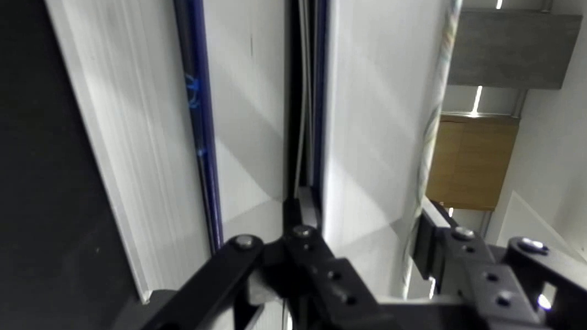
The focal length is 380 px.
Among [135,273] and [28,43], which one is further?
[135,273]

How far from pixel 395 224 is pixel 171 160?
9.8cm

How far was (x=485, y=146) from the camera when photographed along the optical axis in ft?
12.898

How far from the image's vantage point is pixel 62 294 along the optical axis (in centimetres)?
14.4

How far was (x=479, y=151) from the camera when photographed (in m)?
3.953

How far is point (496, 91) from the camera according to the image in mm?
3916

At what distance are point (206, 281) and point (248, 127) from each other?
0.074 metres

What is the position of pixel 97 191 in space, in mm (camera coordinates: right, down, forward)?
(-84, 12, 161)

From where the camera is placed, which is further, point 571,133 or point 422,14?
point 571,133

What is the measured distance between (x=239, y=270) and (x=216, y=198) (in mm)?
69

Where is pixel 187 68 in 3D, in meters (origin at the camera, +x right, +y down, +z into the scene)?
(-0.038, -0.035, 0.134)

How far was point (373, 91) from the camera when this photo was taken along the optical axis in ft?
0.428

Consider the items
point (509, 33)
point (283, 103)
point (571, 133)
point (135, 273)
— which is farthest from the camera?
point (509, 33)

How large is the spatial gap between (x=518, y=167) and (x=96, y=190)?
422.4 centimetres

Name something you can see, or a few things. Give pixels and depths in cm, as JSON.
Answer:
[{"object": "top white book", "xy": [379, 89], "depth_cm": 13.0}]

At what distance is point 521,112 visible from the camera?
3808mm

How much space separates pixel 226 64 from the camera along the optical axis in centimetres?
14.3

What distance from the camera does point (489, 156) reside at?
395.9 centimetres
